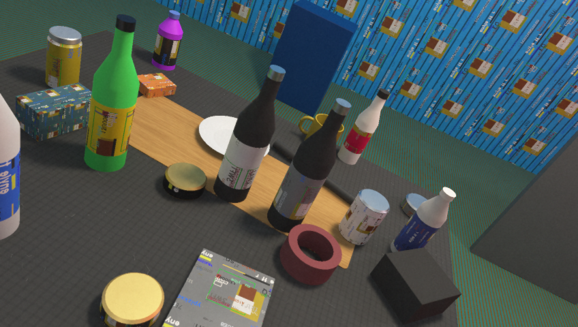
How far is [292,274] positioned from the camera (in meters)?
0.761

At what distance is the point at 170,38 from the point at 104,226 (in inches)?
25.61

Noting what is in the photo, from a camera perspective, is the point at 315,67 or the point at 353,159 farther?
the point at 315,67

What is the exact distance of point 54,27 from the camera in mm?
892

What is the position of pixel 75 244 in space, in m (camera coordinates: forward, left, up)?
(0.649, 0.342, -0.131)

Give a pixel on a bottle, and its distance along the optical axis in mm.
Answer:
(424, 222), 864 mm

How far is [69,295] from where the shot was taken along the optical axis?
0.583 metres

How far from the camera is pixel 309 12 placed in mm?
2544

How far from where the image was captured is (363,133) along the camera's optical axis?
111.8cm

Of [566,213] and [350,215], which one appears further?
[566,213]

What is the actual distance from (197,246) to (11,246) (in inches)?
11.13

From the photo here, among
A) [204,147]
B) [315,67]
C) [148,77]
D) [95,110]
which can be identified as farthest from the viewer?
[315,67]

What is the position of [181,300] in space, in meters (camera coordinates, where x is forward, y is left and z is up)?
(0.624, 0.165, -0.210)

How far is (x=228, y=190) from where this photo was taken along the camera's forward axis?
2.757 feet

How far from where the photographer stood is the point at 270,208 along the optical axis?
0.861 m

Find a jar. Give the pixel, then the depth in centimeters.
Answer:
(63, 56), 89.3 centimeters

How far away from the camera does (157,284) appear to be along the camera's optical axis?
0.609 m

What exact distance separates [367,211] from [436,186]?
2087 millimetres

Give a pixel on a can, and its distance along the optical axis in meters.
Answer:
(363,216), 0.855 meters

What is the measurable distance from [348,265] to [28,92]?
2.611 ft
